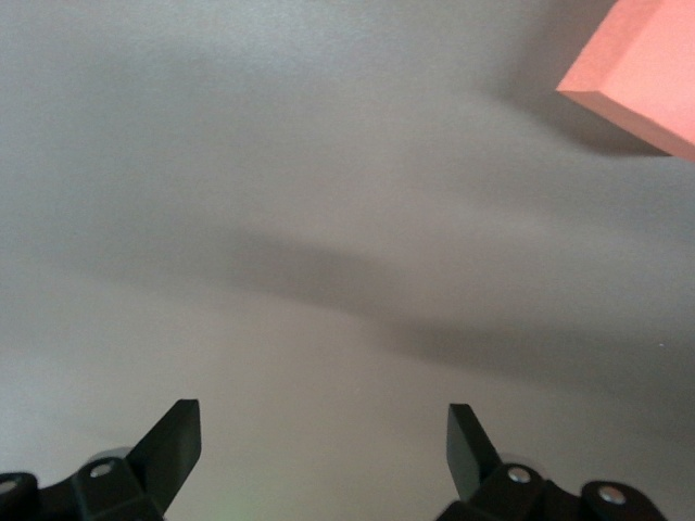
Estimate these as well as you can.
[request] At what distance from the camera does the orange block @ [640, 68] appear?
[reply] about 13.1 centimetres
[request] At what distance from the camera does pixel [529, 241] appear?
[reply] about 21.6 centimetres
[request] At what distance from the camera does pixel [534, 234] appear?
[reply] about 21.4 centimetres
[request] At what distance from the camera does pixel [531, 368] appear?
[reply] about 24.3 centimetres
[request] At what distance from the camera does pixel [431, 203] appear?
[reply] about 21.9 centimetres
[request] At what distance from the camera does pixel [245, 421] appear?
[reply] about 30.8 centimetres
